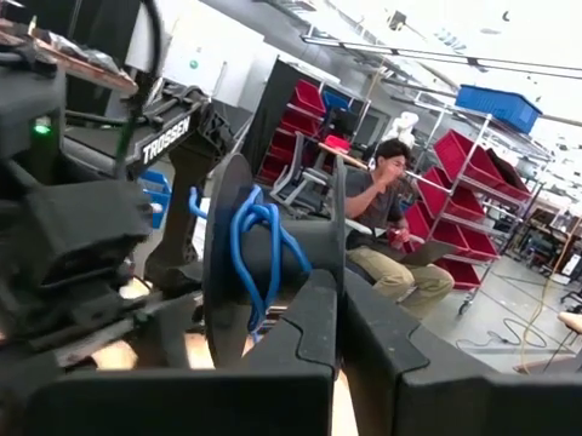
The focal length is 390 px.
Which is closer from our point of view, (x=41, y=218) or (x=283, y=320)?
(x=283, y=320)

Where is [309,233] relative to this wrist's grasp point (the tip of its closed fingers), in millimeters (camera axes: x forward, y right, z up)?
(14, -7, 14)

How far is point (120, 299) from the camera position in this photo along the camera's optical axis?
22.9 centimetres

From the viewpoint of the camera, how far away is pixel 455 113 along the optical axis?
332.3cm

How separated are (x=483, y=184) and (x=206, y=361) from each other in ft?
10.030

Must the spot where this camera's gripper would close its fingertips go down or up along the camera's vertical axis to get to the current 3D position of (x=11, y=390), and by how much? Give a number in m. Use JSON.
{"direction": "down", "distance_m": 0.057}

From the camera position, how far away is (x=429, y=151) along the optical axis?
133.67 inches

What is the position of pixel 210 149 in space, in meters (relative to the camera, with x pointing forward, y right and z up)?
(0.527, -0.107, 0.092)

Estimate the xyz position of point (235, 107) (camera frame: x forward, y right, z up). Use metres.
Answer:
(5.226, -0.730, 1.473)

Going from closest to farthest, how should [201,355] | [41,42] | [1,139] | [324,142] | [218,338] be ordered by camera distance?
[218,338] → [1,139] → [201,355] → [41,42] → [324,142]

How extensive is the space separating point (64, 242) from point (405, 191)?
3422mm

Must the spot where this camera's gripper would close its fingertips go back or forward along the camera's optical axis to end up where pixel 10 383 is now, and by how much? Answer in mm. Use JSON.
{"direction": "forward", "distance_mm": 65}

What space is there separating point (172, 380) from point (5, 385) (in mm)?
189

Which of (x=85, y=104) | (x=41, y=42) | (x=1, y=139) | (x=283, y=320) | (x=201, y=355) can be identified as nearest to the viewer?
(x=283, y=320)

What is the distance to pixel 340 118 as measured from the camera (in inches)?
195.30

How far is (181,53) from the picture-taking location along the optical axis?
4600mm

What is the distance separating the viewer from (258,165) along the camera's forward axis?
188.62 inches

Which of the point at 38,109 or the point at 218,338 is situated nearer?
the point at 218,338

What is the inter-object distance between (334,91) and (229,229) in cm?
543.7

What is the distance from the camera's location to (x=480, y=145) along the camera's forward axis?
3147mm

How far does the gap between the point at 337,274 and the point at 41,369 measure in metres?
0.159

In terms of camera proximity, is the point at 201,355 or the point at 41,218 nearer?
the point at 41,218

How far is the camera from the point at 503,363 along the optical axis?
3.119 metres

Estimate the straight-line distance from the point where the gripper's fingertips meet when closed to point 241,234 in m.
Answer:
0.033

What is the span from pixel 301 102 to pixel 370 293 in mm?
4922

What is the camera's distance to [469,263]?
363.0 cm

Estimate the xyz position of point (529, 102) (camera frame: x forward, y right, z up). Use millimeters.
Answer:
(2858, 1776, 863)
